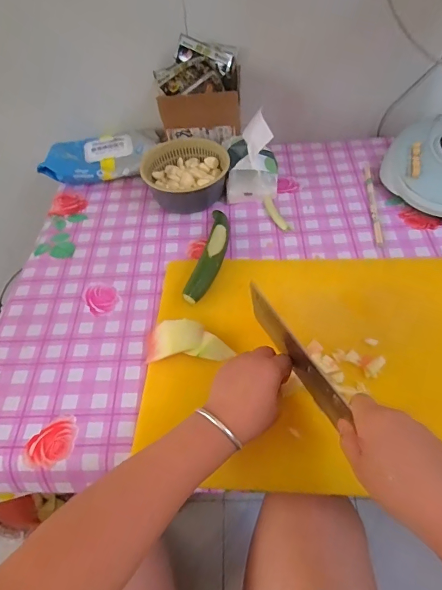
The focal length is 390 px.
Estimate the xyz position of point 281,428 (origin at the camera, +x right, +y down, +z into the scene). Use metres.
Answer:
(0.071, 0.158, 0.465)

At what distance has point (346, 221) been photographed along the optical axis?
0.678 m

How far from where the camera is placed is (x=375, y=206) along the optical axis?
2.260 feet

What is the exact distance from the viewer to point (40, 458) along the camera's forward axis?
0.477 meters

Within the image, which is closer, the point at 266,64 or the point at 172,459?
the point at 172,459

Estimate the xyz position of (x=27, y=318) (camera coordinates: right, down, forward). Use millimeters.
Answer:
(-297, 36, 605)

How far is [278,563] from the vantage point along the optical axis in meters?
0.479

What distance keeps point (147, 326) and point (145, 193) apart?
12.30 inches

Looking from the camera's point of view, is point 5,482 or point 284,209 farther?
point 284,209

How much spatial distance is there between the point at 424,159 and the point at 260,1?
0.417 metres

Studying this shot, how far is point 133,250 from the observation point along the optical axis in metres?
0.674

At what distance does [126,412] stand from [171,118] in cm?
53.5

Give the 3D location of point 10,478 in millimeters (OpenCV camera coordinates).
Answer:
(-259, 226, 484)

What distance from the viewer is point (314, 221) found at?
0.684m

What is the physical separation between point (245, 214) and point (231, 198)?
1.59 inches

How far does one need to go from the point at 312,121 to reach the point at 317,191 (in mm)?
221

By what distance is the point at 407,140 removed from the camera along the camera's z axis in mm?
708

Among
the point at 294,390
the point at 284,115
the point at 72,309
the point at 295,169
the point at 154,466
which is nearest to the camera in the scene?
the point at 154,466

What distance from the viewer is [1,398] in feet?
1.736

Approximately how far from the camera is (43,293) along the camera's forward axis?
0.632 meters

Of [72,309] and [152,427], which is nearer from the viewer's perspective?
[152,427]

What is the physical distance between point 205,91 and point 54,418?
587 millimetres

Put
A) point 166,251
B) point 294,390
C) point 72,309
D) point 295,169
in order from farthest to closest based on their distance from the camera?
point 295,169, point 166,251, point 72,309, point 294,390
